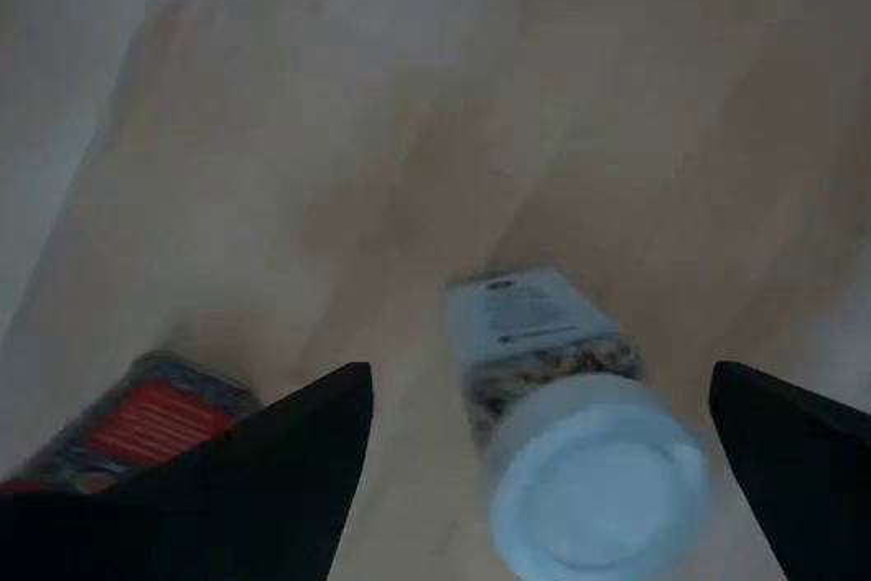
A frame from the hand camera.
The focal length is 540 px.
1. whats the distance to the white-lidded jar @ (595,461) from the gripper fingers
0.018 m away.
